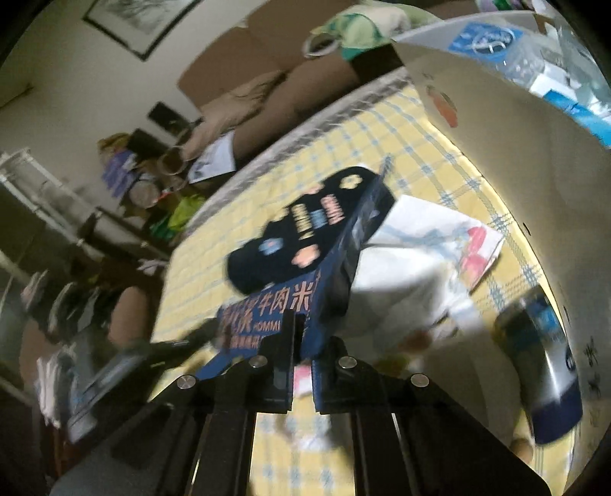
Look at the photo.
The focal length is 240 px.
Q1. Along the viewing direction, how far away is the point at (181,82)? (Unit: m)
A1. Around 1.102 metres.

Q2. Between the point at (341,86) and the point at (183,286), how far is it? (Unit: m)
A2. Just about 0.818 metres.

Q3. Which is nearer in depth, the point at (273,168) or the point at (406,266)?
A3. The point at (406,266), it seems.

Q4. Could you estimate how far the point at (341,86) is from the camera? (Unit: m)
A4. I'd estimate 0.689 metres.

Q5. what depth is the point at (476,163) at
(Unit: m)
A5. Maybe 0.149 metres.

